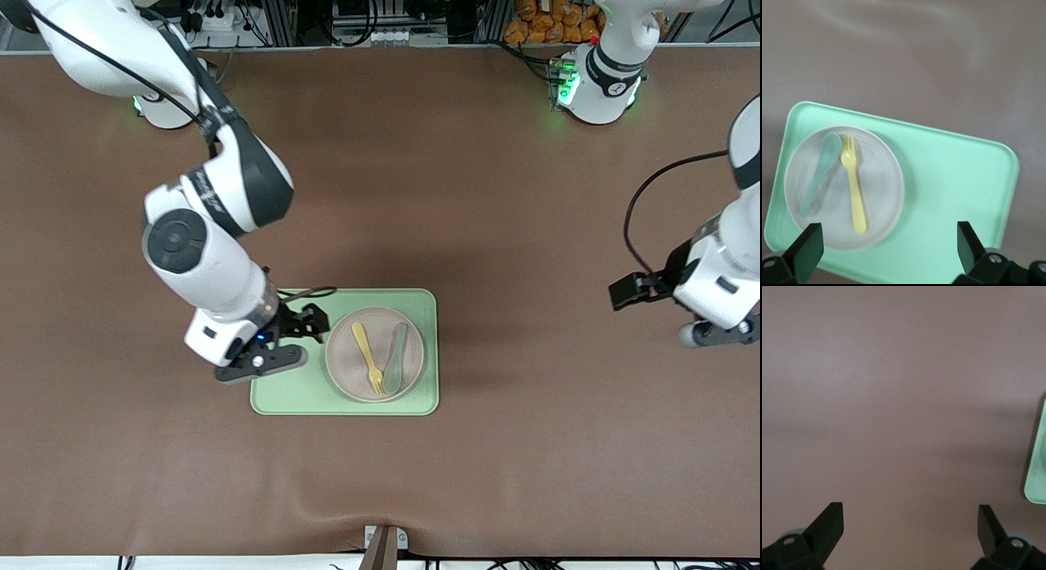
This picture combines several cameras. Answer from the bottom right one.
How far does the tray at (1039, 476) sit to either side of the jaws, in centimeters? It's 26.9 centimeters right.
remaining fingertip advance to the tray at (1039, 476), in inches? 13.8 inches ahead.
